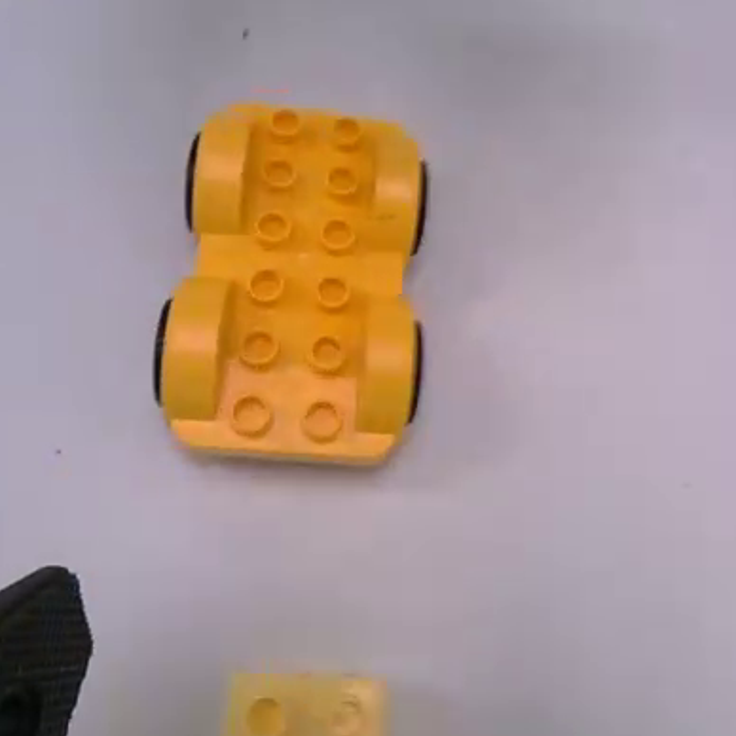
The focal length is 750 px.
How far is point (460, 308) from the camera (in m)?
0.211
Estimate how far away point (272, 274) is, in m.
0.179
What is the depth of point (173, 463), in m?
0.180
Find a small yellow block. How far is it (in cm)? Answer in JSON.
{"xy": [304, 729], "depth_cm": 14.7}
